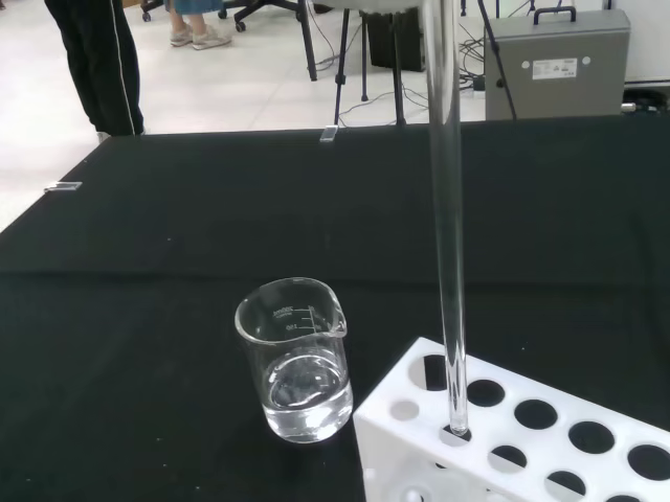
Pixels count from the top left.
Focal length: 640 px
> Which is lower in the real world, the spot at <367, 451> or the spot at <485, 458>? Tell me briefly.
The spot at <367, 451> is lower.
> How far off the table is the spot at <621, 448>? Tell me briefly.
Its height is 0.089 m.
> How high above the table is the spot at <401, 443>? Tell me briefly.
Its height is 0.083 m.
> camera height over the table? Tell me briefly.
It's 0.360 m up.
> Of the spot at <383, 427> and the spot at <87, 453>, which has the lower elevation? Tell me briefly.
The spot at <87, 453> is lower.
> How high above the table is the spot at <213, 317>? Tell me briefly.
It's 0.000 m up.
